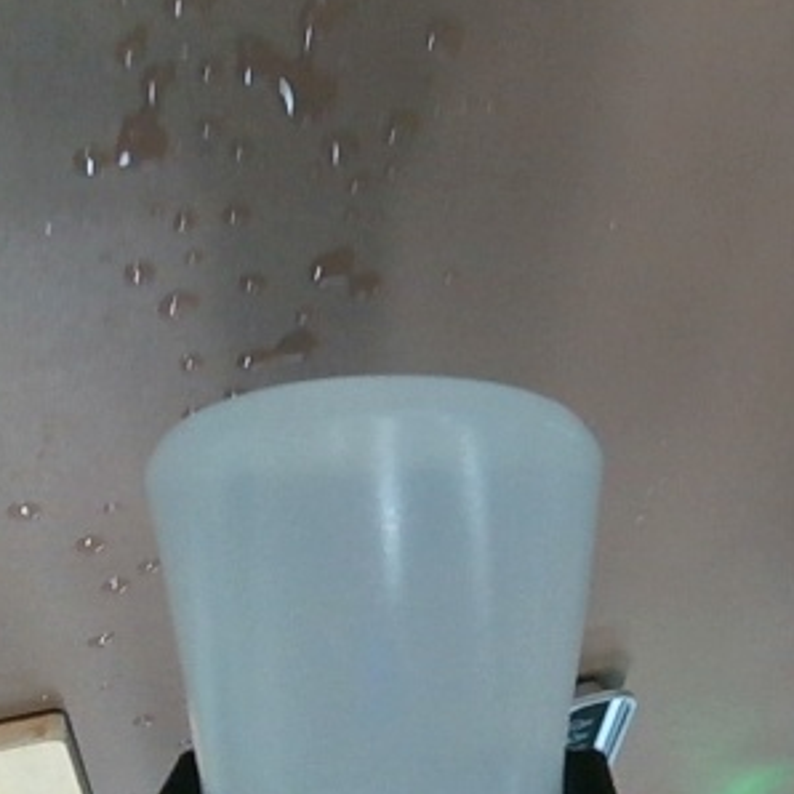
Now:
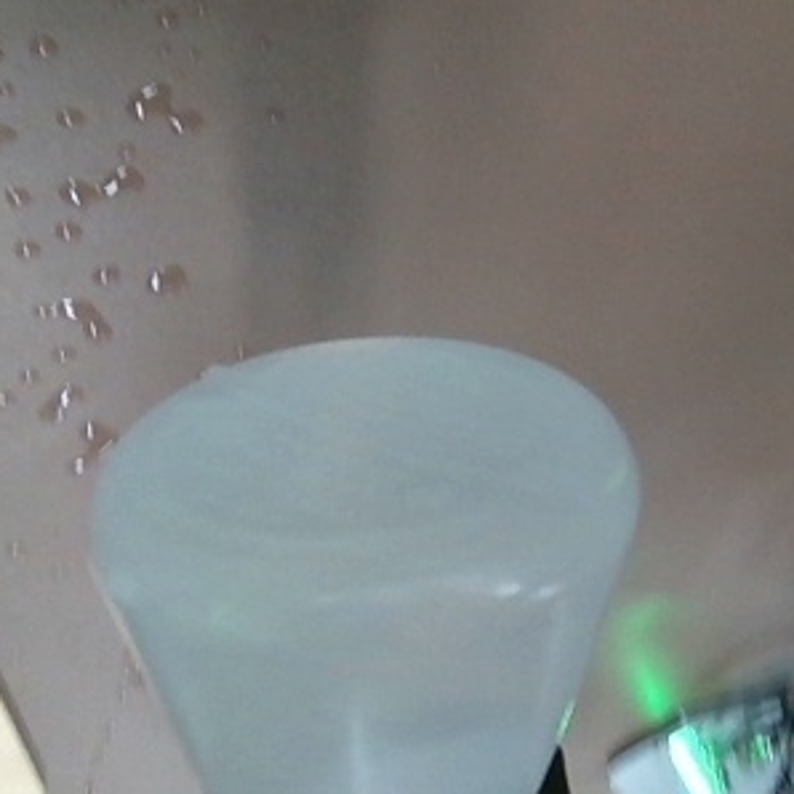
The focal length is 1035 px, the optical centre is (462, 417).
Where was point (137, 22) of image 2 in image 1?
[327, 189]
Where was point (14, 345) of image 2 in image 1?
hidden
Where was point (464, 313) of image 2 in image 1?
[615, 469]
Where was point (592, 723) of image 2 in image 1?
out of view
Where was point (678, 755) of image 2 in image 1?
out of view
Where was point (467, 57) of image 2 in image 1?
[641, 215]
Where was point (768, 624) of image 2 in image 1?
out of view
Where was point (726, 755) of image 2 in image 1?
out of view
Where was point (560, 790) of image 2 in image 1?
on the gripper
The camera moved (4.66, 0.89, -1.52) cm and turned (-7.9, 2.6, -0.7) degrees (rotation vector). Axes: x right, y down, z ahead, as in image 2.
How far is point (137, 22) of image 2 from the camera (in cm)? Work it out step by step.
In image 1: (327, 189)
Lens distortion: small
Without the rotation = (327, 189) rotated by (7.9, -2.6, 0.7) degrees = (276, 29)
Disparity in x = 276 − 137 = 139 px
Pixels from centre = 276 − 462 = -186 px
Depth = (focal length × move right − pixels from centre × move ahead) / disparity = (1035 × 4.66 − (-186) × (-1.52)) / 139 = (4823.1 − 282.72) / 139 = 4540.38 / 139 = 32.7 cm
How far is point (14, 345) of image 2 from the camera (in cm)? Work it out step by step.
In image 1: hidden, so can't triangulate
Depth ≈ 40.8 cm
